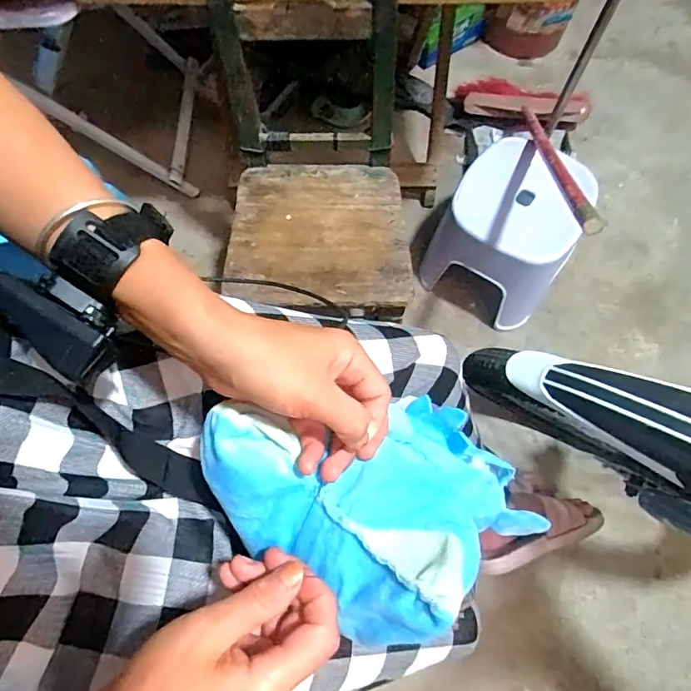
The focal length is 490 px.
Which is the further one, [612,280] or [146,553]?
[612,280]

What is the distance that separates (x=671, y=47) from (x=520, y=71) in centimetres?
50.1

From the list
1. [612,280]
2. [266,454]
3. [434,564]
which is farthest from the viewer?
[612,280]

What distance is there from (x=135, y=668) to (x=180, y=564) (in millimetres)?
119

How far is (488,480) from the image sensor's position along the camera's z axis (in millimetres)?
417

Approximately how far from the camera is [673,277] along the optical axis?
3.516 feet

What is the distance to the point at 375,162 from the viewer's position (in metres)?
0.789

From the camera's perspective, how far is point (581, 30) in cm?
125.7

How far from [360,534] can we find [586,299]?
3.088ft

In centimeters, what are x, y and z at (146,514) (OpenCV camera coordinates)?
(-14.0, 11.9, 34.6)

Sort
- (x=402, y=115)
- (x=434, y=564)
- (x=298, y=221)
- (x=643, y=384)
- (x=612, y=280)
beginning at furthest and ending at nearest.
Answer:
(x=402, y=115)
(x=612, y=280)
(x=298, y=221)
(x=643, y=384)
(x=434, y=564)

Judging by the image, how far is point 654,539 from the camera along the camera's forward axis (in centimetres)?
88.8

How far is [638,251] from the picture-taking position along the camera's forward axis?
3.578 ft

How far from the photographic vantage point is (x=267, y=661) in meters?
0.236

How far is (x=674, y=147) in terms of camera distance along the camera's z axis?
1191mm

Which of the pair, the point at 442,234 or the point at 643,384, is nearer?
the point at 643,384

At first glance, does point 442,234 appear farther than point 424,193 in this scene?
No

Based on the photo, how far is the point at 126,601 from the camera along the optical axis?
319mm

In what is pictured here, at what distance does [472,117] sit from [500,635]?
3.614ft

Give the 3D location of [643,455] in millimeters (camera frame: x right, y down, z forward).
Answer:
(272, 101, 448)

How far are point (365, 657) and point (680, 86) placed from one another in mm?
1545

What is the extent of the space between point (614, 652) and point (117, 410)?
901 millimetres

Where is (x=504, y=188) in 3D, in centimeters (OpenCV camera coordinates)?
(28.8, -28.5, 89.0)
